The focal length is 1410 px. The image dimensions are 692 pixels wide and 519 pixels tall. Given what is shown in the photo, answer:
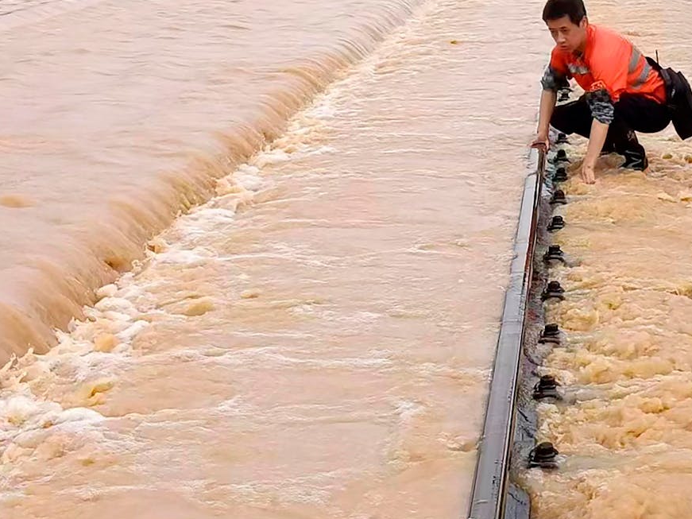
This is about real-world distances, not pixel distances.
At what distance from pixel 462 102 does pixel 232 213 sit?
12.1 feet

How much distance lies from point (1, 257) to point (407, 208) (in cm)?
214

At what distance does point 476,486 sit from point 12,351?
224 centimetres

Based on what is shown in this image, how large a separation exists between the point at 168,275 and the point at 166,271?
0.28 feet

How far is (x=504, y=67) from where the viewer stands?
12.7m

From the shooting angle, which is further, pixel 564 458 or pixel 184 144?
pixel 184 144

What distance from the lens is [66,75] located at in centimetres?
1201

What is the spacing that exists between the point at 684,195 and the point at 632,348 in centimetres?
246

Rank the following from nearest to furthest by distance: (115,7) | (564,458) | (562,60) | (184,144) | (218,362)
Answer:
(564,458) < (218,362) < (562,60) < (184,144) < (115,7)

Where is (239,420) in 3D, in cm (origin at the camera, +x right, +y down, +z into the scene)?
(-36, 54, 479)

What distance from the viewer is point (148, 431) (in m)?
4.73

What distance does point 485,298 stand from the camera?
593 centimetres

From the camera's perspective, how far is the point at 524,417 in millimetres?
4557

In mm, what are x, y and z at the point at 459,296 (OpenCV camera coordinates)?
(483, 159, 5979)

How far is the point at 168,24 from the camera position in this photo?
51.6 feet

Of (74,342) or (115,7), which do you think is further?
(115,7)

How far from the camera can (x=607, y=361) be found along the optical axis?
500cm

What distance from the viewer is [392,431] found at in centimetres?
461

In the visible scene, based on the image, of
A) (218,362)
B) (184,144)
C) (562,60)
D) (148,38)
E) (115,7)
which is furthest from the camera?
(115,7)

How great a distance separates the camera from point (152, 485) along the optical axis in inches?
170

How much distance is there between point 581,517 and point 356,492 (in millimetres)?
697

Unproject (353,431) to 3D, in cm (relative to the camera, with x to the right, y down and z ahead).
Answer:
(3, 56, 464)

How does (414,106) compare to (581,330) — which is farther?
(414,106)
